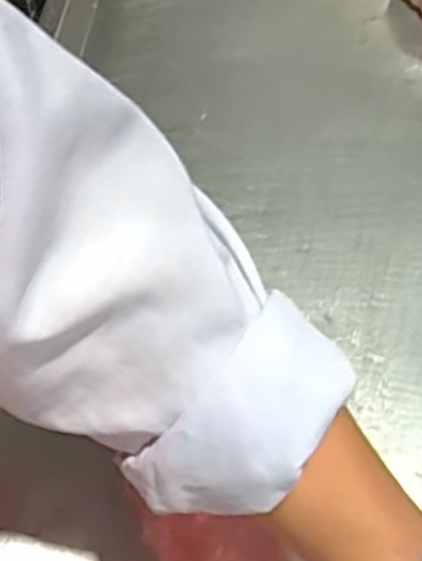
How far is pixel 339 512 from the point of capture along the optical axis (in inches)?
13.23

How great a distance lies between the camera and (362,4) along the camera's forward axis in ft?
2.769

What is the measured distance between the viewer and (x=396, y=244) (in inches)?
25.83

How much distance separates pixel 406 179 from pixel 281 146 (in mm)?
124

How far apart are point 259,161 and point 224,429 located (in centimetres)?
43.6

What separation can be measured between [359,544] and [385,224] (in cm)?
38.0

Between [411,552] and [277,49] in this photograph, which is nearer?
[411,552]

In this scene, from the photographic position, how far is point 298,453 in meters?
0.320

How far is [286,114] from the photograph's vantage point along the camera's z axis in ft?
2.481

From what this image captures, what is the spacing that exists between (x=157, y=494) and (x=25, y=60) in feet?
0.667

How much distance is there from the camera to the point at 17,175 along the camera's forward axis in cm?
27.7

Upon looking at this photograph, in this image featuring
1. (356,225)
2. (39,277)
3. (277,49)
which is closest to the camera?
(39,277)

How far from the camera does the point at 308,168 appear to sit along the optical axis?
0.712 meters

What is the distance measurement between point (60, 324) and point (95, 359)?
0.030 metres

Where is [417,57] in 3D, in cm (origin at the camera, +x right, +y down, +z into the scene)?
(22.5, -24.4, 80.8)

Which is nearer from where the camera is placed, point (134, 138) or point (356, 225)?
point (134, 138)

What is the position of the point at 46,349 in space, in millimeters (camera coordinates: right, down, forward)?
(-68, 28, 312)

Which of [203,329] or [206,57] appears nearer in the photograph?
[203,329]

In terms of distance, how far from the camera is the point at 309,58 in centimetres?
79.3

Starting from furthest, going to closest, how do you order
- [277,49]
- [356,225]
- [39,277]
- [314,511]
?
[277,49]
[356,225]
[314,511]
[39,277]

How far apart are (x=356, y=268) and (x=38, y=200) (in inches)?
15.91

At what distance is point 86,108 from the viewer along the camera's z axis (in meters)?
0.298

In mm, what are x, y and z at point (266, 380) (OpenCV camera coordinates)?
(24, 42, 324)
